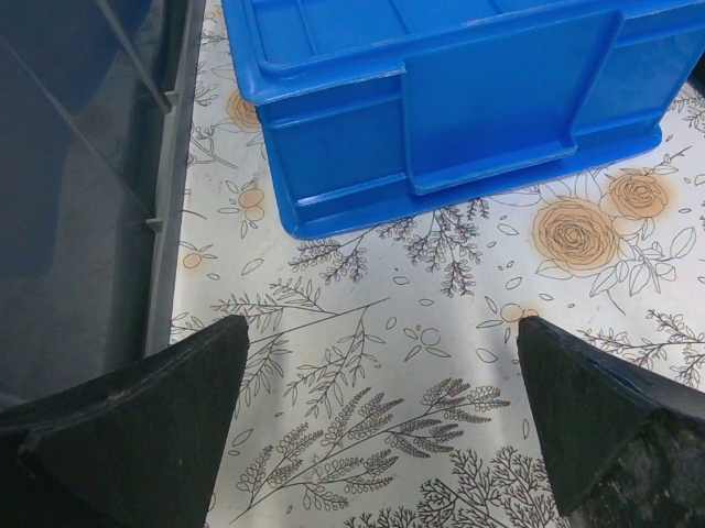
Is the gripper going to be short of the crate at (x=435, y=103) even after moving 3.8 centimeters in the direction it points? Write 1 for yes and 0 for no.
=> 1
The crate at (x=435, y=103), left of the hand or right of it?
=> right
